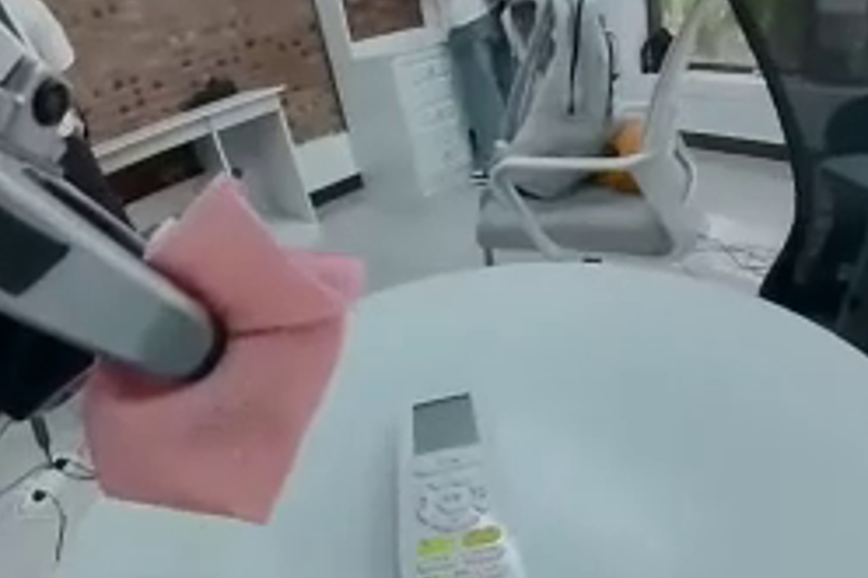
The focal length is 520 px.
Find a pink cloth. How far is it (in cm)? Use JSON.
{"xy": [243, 387], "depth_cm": 15.3}
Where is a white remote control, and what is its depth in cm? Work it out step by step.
Position in the image: (449, 492)
Opposite edges: (397, 502), (498, 502)
Size in pixels = 498 − 397 = 101 px
Actual size ≈ 4.8 cm
Depth = focal length × actual size ÷ size in pixels = 520 × 4.8 ÷ 101 = 24.7 cm
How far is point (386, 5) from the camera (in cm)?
286.5
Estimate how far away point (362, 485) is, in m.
0.283
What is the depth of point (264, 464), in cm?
15.4
